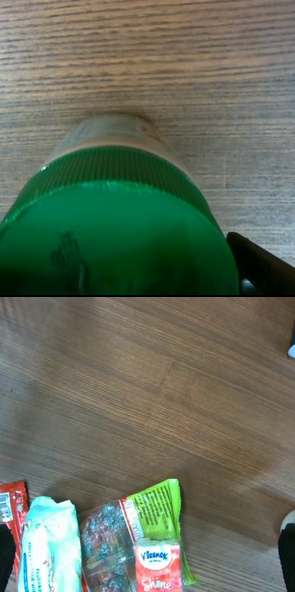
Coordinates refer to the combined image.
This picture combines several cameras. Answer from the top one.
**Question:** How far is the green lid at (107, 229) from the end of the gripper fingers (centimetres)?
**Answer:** Approx. 3.7cm.

